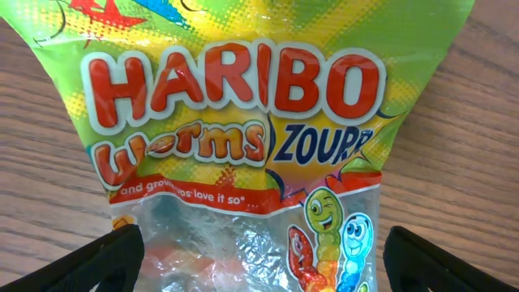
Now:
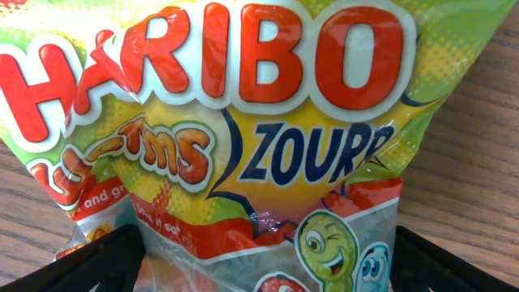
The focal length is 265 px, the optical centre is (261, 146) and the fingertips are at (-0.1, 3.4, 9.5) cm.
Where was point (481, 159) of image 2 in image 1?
[427, 161]
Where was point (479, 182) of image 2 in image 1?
[427, 178]
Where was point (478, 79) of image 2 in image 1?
[422, 101]
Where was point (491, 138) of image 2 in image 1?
[432, 145]
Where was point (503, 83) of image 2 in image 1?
[439, 104]
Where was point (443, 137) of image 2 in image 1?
[400, 145]
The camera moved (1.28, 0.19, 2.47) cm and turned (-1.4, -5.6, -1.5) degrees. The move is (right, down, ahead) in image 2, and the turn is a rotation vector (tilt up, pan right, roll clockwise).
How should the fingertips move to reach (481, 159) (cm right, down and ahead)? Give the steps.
Same point in image 1: (427, 161)
Lens distortion: small
With the camera's turn undone = (427, 161) rotated by (1.4, 5.6, 1.5) degrees = (465, 160)
Shift in x = 465 - 481 = -16 px
Pixels from centre = 465 - 261 = 204 px
Depth = (focal length * move right - pixels from centre * move ahead) / shift = (265 * 1.28 - 204 * 2.47) / (-16) = (339.2 - 503.88) / (-16) = -164.68 / (-16) = 10.3 cm
Right of the camera = (x - centre x) * depth / focal length = (481 - 261) * 10.3 / 265 = 8.6 cm
Down from the camera = (y - centre y) * depth / focal length = (159 - 146) * 10.3 / 265 = 0.5 cm
Offset = (right, down, depth) - fingertips = (8.6, 0.5, 10.3) - (-0.1, 3.4, 9.5) = (8.7, -2.9, 0.8) cm
Between the fingers? no
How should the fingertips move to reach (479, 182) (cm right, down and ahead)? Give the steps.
Same point in image 1: (427, 178)
Lens distortion: small
With the camera's turn undone = (427, 178) rotated by (1.4, 5.6, 1.5) degrees = (464, 178)
Shift in x = 464 - 479 = -15 px
Pixels from centre = 464 - 261 = 203 px
Depth = (focal length * move right - pixels from centre * move ahead) / shift = (265 * 1.28 - 203 * 2.47) / (-15) = (339.2 - 501.41) / (-15) = -162.21 / (-15) = 10.8 cm
Right of the camera = (x - centre x) * depth / focal length = (479 - 261) * 10.8 / 265 = 8.9 cm
Down from the camera = (y - centre y) * depth / focal length = (182 - 146) * 10.8 / 265 = 1.5 cm
Offset = (right, down, depth) - fingertips = (8.9, 1.5, 10.8) - (-0.1, 3.4, 9.5) = (9.0, -1.9, 1.3) cm
Between the fingers? no
